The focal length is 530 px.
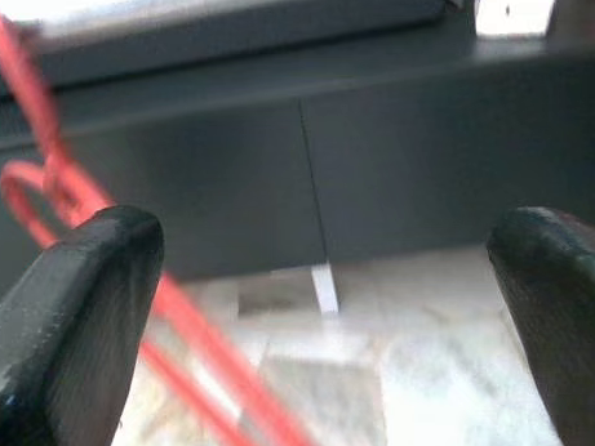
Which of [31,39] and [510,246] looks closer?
[510,246]

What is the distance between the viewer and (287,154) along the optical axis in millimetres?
794

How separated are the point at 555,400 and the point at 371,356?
97.1 cm

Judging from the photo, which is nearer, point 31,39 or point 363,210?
point 31,39

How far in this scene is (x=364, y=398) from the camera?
0.960 m

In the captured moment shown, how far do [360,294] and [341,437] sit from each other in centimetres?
31.2

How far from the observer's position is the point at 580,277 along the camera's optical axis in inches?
2.98

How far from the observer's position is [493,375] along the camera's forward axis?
94.3 centimetres

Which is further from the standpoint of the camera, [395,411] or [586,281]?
[395,411]

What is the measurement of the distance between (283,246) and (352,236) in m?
0.121

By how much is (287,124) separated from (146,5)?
0.602 m

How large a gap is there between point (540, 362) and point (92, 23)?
0.523 ft

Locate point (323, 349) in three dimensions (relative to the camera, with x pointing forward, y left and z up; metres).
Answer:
(1.053, -0.050, -0.252)

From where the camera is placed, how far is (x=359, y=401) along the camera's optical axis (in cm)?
96.0

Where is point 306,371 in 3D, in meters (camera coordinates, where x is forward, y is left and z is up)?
(1.026, -0.017, -0.287)

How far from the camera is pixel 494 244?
4.09 inches

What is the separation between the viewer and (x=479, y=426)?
88.5cm

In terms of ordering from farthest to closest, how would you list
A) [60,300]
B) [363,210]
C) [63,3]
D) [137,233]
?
[363,210] > [63,3] > [137,233] > [60,300]

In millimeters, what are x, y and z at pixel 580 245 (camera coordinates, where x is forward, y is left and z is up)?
(81, -43, -3)

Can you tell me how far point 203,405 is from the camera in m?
0.252

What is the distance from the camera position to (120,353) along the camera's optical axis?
0.079m

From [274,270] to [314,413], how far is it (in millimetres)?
268

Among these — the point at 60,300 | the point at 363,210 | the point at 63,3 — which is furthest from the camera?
the point at 363,210
